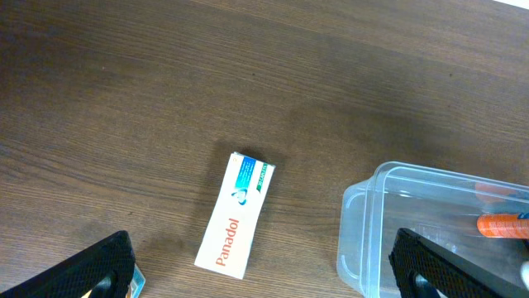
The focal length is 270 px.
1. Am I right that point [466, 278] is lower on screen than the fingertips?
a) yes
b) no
a)
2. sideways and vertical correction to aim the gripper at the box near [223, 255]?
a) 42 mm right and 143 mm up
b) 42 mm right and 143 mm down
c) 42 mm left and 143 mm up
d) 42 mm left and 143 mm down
d)
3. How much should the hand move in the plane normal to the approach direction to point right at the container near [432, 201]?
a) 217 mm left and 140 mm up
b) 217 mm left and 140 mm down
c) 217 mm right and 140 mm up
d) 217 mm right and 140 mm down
d)
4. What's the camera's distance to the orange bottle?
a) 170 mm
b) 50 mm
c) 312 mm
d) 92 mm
c)
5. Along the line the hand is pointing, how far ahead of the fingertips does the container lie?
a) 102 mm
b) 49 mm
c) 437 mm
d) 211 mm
d)
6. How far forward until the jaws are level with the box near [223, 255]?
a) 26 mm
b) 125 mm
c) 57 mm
b)
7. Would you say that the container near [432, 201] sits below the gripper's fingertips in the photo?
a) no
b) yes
a)
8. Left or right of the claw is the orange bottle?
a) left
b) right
b)
